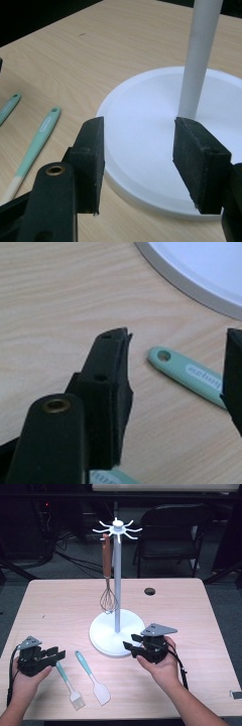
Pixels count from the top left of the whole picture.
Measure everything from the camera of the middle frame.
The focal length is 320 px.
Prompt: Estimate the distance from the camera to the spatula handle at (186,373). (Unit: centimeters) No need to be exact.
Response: about 18cm

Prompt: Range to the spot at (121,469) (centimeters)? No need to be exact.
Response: about 15cm

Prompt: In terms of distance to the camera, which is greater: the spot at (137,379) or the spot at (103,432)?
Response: the spot at (137,379)

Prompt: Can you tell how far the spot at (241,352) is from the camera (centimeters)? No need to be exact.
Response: about 9cm

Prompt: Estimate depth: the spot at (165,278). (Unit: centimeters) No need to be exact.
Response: about 23cm

